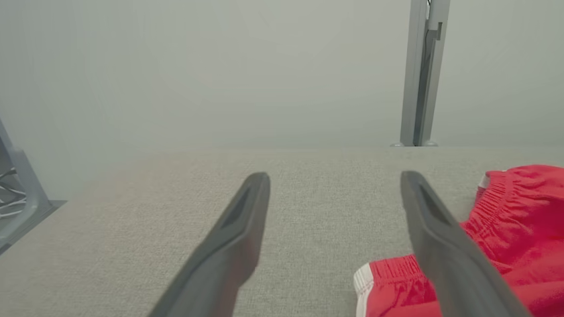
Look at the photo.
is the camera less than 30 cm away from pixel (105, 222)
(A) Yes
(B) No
B
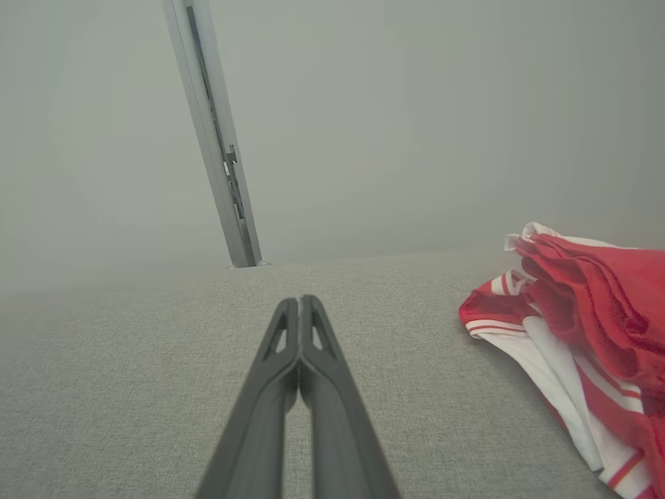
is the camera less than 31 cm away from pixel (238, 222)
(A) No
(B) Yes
A
